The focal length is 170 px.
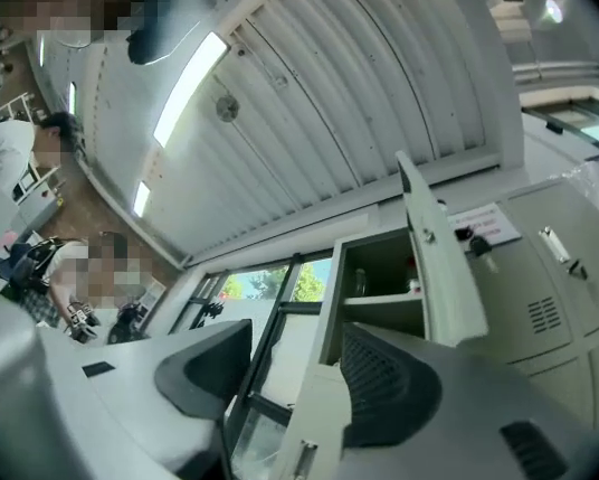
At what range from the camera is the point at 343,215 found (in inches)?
61.93

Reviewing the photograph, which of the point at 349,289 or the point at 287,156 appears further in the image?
the point at 287,156

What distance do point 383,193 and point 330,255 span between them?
0.826 meters

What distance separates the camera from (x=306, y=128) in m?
1.297

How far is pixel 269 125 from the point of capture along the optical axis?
135.1 centimetres

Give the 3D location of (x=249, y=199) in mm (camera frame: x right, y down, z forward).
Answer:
(-631, -511, 2067)

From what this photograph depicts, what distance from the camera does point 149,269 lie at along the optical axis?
3.350m

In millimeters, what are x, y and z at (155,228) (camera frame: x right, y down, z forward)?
(-3693, -278, 3564)

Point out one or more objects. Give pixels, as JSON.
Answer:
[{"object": "white label", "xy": [485, 220]}, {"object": "closed door", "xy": [295, 461]}]

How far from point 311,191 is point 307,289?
1.012 metres

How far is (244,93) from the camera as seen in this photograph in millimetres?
1171

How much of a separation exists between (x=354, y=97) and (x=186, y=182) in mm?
2384

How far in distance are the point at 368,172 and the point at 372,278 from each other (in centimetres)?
111.5

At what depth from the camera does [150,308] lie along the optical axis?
302.4cm

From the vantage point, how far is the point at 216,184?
79.61 inches

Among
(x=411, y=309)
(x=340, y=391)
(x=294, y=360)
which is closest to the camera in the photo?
(x=340, y=391)

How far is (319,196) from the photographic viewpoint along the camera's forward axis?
1770 millimetres

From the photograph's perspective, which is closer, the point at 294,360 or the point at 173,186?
the point at 294,360
